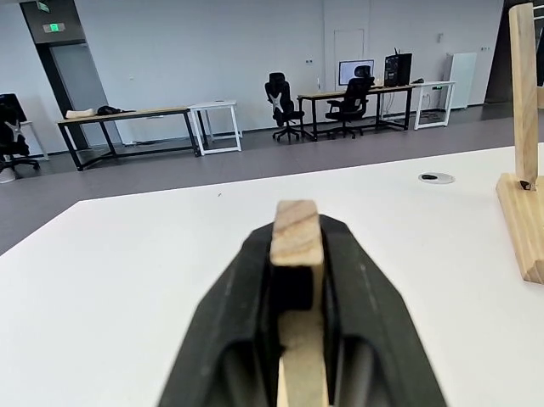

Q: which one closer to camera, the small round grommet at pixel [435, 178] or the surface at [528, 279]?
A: the surface at [528, 279]
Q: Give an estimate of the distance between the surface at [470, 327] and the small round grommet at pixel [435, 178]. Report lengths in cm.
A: 30 cm
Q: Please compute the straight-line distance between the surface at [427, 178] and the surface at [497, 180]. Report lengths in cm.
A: 10 cm
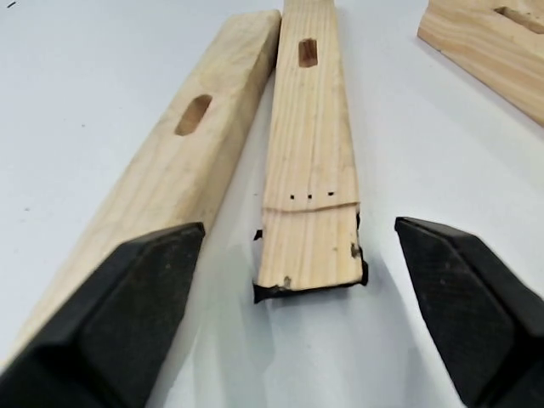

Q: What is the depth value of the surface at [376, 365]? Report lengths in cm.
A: 9 cm
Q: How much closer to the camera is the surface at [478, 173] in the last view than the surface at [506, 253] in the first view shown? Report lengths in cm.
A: 11 cm
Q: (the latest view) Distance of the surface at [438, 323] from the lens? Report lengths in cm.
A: 7 cm
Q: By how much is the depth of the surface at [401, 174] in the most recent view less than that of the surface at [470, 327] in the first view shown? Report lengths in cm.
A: 5 cm
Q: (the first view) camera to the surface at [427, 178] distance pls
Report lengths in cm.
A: 42 cm
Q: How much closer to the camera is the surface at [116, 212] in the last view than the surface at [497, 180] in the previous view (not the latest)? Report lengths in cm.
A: 28 cm
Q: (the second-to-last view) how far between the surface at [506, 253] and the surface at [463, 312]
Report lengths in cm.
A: 10 cm
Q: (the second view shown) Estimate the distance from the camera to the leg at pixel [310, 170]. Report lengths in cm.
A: 11 cm
